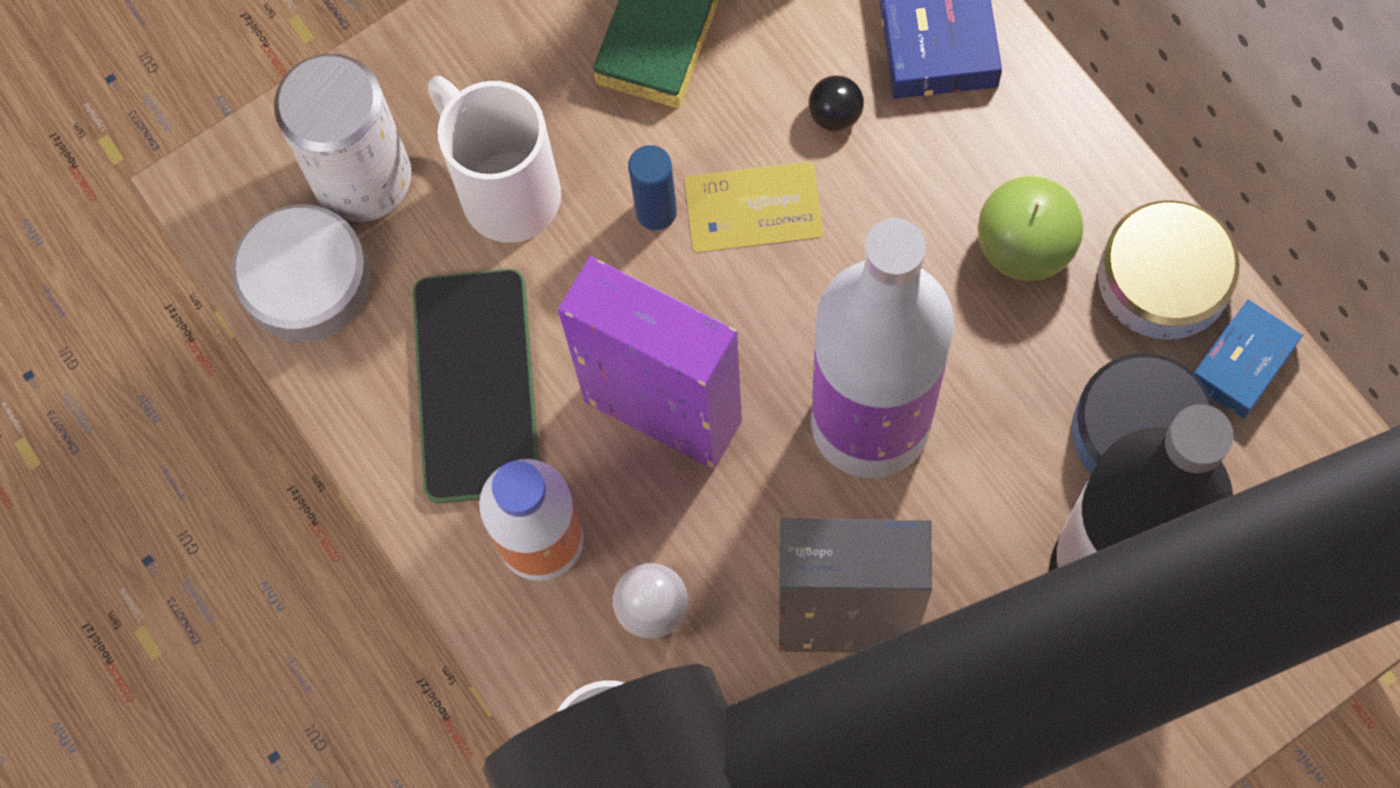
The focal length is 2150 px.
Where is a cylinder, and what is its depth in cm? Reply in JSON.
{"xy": [652, 187], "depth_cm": 133.8}
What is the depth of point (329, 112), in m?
1.31
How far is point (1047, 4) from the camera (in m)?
1.70
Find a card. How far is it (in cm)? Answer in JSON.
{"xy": [753, 206], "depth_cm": 141.0}
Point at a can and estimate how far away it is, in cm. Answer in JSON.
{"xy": [301, 273], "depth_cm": 136.9}
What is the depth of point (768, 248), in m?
1.40
